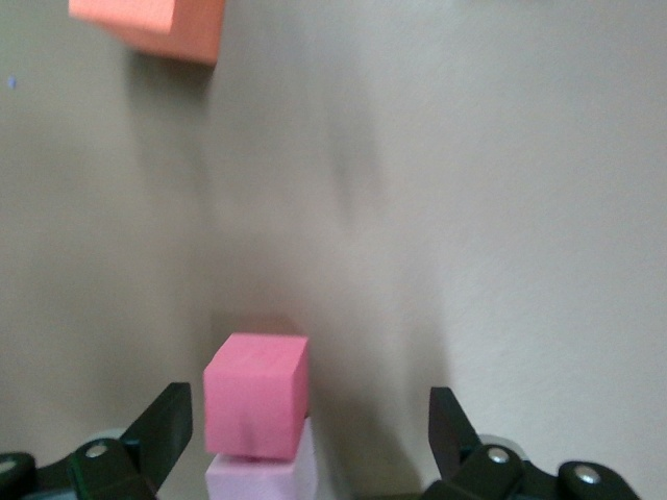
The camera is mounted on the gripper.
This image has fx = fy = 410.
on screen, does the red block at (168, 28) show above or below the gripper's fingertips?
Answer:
above
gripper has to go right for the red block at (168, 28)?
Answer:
no
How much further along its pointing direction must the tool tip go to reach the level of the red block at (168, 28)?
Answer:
6.5 cm
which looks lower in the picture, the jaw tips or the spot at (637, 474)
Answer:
the spot at (637, 474)
